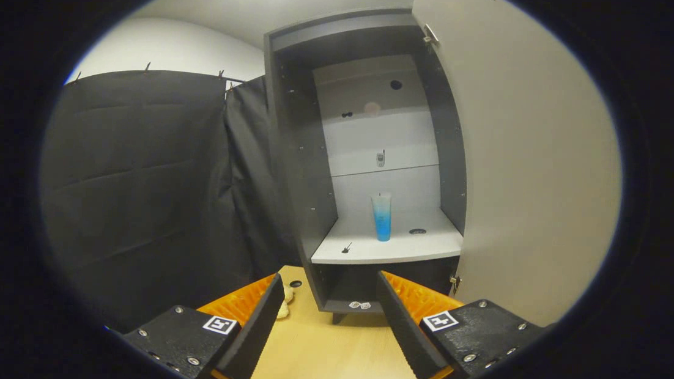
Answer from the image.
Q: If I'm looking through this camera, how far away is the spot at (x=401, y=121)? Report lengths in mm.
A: Estimated at 587mm.
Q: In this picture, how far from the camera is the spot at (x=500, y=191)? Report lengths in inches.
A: That's 8.2in.
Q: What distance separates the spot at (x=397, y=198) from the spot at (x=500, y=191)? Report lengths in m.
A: My estimate is 0.420m.
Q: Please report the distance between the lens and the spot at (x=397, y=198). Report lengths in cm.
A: 62.6cm, roughly.
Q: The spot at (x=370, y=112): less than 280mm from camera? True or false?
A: false
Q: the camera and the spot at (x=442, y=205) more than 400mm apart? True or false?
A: true
